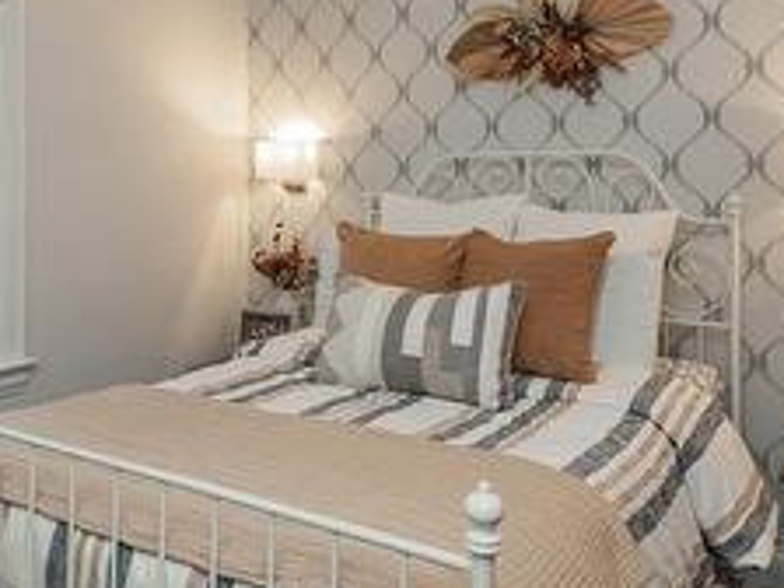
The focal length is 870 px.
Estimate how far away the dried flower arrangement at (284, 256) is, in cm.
359.2
